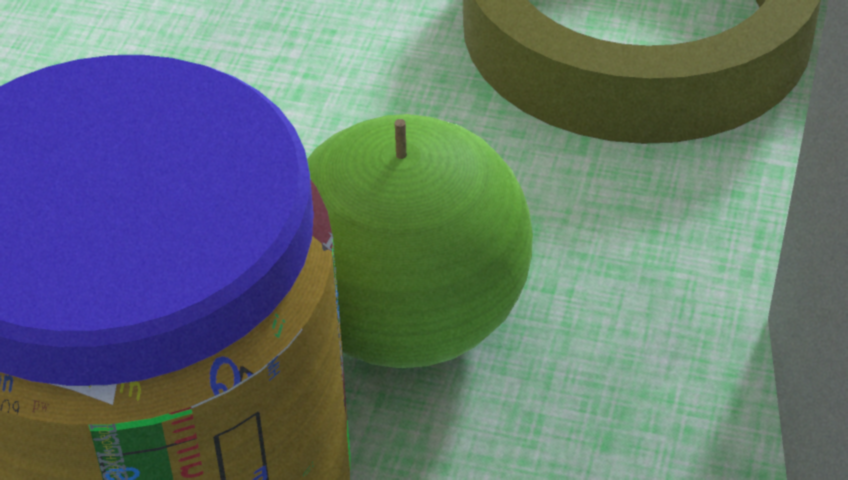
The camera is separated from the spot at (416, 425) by 41.6 cm.
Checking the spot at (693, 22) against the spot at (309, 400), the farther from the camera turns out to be the spot at (693, 22).
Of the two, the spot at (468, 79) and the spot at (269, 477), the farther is the spot at (468, 79).
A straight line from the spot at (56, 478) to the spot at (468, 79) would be 21.0 cm long.
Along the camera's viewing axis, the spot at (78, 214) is 32.6 cm out.
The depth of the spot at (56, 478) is 33.1 cm.
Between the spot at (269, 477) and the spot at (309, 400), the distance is 1.7 cm.
